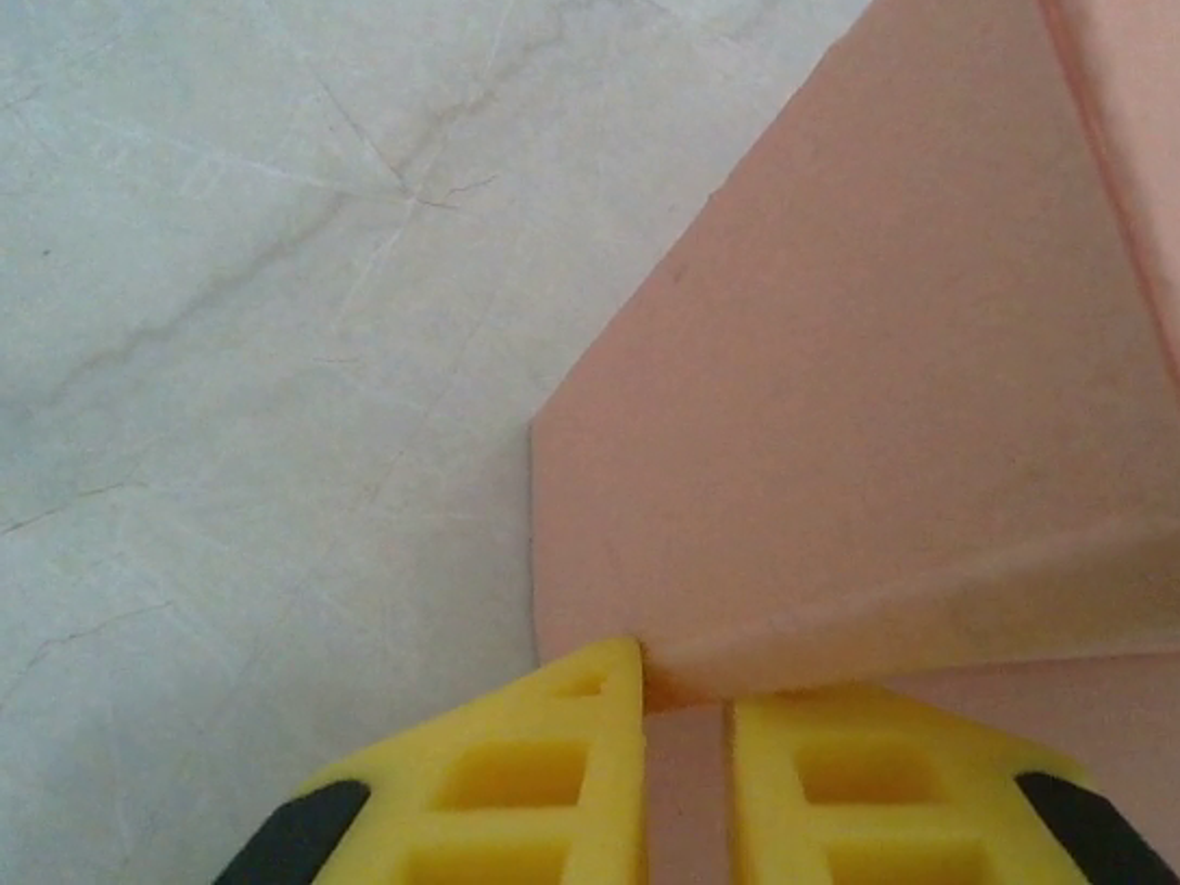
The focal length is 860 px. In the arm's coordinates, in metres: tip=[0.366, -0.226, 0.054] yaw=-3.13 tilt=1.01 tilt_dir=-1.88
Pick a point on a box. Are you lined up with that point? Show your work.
Box: at (912, 387)
Where the gripper would land if lowered straight down: (688, 689)
Offset right in the picture ≈ -0.010 m (measured parallel to the ground, though from here the point appears right of the landing spot)
Offset up in the picture ≈ 0.011 m
Picture right, in the arm's axes = (cos(yaw), sin(yaw)) = (cos(-3.13), sin(-3.13)) = (-1.000, -0.012)
Picture up, in the arm's axes = (-sin(yaw), cos(yaw)) = (0.012, -1.000)
Move = offset right × picture right + offset up × picture up = -0.010 × (-1.000, -0.012) + 0.011 × (0.012, -1.000) = (0.010, -0.011) m
Goal = tip + move = (0.366, -0.226) + (0.010, -0.011) = (0.376, -0.237) m
Distance to move = √(0.010² + (-0.011)²) = 0.015 m
Lined up (within 0.02 m)? 0.015 < 0.02, so yes
